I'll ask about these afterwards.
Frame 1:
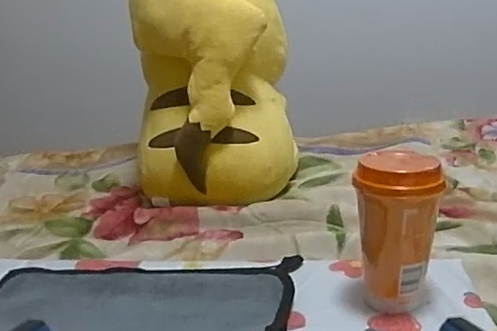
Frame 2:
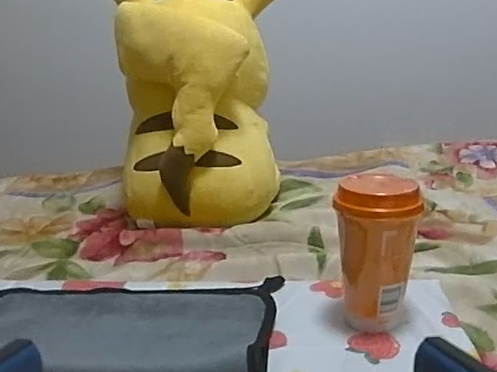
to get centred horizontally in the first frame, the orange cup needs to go left.
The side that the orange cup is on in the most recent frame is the right.
